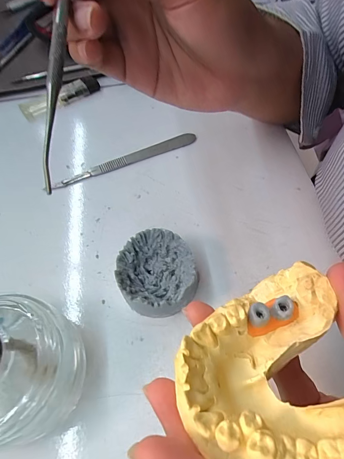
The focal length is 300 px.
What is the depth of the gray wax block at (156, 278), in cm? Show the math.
Opposite edges: (156, 228), (156, 318)
Physical span: about 5.9 cm
Span in the image = 318 - 228 = 90 px
Depth = focal length * physical span / span in the image = 300 * 5.9 / 90 = 19.7 cm
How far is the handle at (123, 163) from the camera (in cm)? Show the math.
Opposite edges: (52, 188), (195, 135)
Physical span: about 13.6 cm
Span in the image = sqrt((195 - 52)^2 + (188 - 135)^2) = 153 px
Depth = focal length * physical span / span in the image = 300 * 13.6 / 153 = 26.7 cm
